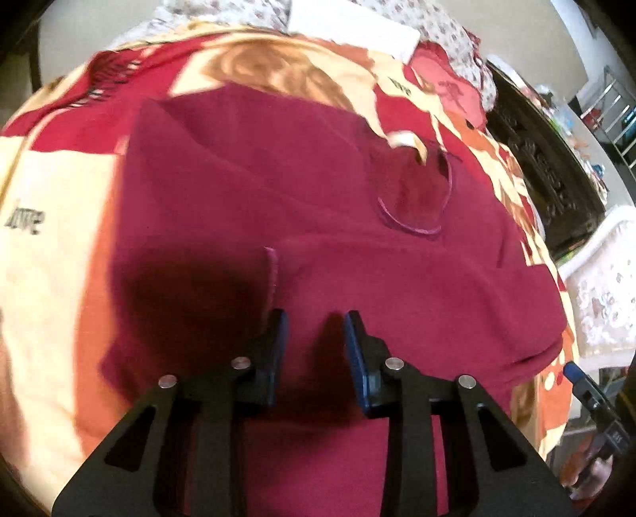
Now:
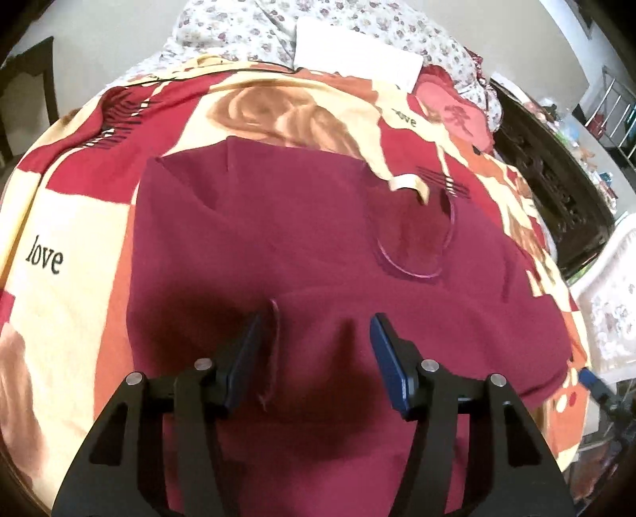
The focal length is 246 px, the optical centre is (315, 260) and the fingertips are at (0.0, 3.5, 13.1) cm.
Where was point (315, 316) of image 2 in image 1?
[315, 267]
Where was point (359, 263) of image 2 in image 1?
[360, 215]
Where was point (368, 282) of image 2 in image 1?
[369, 234]
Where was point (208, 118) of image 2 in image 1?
[201, 73]
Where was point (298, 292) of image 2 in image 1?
[298, 238]
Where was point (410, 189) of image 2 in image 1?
[410, 147]
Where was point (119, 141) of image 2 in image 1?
[107, 100]
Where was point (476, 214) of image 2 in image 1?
[472, 179]
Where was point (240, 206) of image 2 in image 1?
[239, 150]
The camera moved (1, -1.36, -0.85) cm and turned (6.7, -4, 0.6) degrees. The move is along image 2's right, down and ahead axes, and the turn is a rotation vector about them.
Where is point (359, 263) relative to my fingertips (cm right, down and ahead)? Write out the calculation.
Same point in image 1: (360, 215)
Lens distortion: too large to triangulate
Estimated depth ≈ 16.0 cm
Right of the camera = (x - centre x) * depth / focal length = (359 - 315) * 16.0 / 246 = 2.9 cm
Down from the camera = (y - centre y) * depth / focal length = (263 - 260) * 16.0 / 246 = 0.2 cm
Offset = (right, down, depth) - fingertips = (2.9, 0.2, 16.0) - (0.0, 3.5, 13.1) = (2.9, -3.3, 2.9) cm
Is that point where the fingertips would close? no
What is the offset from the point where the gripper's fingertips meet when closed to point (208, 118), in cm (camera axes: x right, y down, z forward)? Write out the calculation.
Same point in image 1: (201, 73)
Lens distortion: too large to triangulate
Estimated depth ≈ 20.7 cm
Right of the camera ≈ -11.0 cm
Down from the camera ≈ -14.8 cm
Offset = (right, down, depth) - fingertips = (-11.0, -14.8, 20.7) - (0.0, 3.5, 13.1) = (-11.0, -18.3, 7.6) cm
Is that point where the fingertips would close? no
